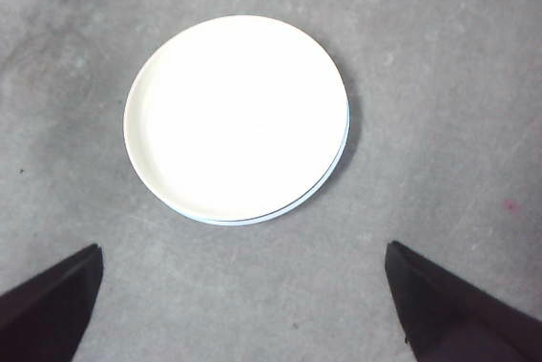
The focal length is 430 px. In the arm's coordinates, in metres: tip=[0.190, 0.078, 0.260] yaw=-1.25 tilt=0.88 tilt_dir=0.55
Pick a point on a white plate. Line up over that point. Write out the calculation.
White plate: pixel (237, 117)
Spot straight below the gripper: (323, 335)
Offset right in the image: about -0.067 m
Offset up in the image: about 0.194 m
Image right, in the arm's axes = (cos(yaw), sin(yaw)) = (cos(-1.25), sin(-1.25)) = (0.315, -0.949)
Image up, in the arm's axes = (-sin(yaw), cos(yaw)) = (0.949, 0.315)
Move = offset right * image right + offset up * image up = -0.067 * (0.315, -0.949) + 0.194 * (0.949, 0.315) = (0.163, 0.125) m
Target = tip + move = (0.190, 0.078) + (0.163, 0.125) = (0.353, 0.203) m
Distance to move = sqrt(0.163^2 + 0.125^2) = 0.205 m
Already lined up (within 0.02 m)? 0.205 >= 0.02, so no
